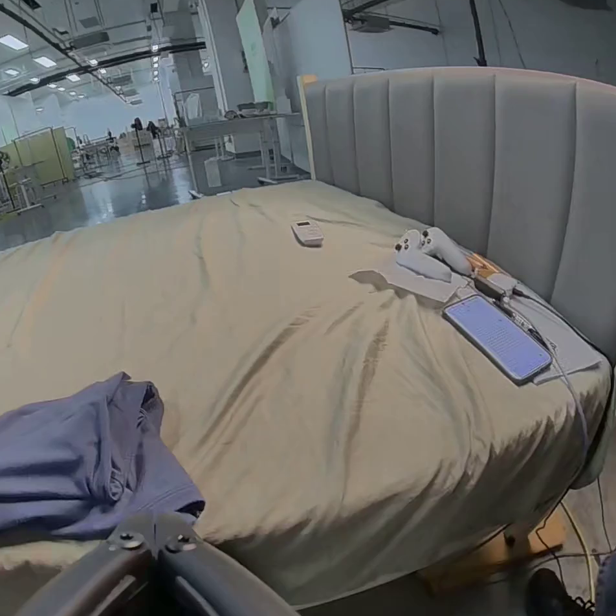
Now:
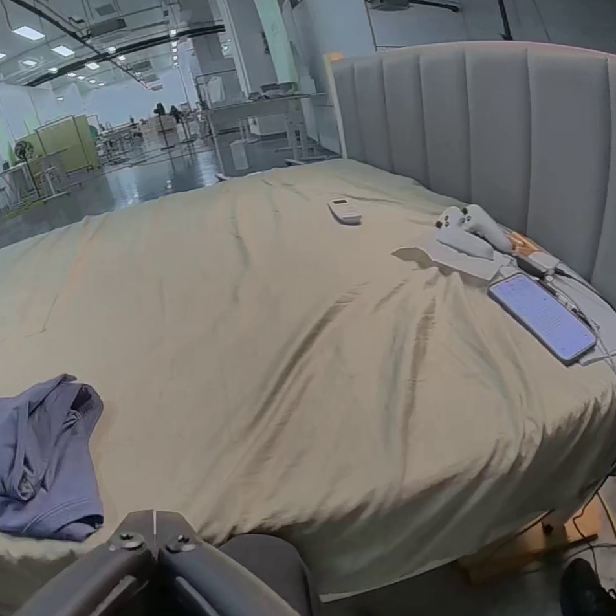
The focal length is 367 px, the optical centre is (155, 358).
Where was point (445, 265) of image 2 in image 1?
[401, 288]
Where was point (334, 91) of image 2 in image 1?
[306, 113]
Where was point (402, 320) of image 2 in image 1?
[354, 342]
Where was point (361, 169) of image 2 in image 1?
[327, 190]
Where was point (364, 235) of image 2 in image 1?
[324, 257]
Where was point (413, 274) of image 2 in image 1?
[368, 297]
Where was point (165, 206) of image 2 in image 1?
[135, 224]
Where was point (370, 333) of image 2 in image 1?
[320, 355]
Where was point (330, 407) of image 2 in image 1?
[276, 427]
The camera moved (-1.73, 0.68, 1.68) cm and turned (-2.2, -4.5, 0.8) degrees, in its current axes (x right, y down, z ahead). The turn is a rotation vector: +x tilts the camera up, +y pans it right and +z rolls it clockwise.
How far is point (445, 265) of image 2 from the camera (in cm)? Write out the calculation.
Same point in image 1: (401, 288)
Lens distortion: too large to triangulate
Estimated depth ≈ 40.9 cm
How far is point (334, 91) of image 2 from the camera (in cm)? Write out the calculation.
Same point in image 1: (306, 113)
Lens distortion: too large to triangulate
Estimated depth ≈ 90.7 cm
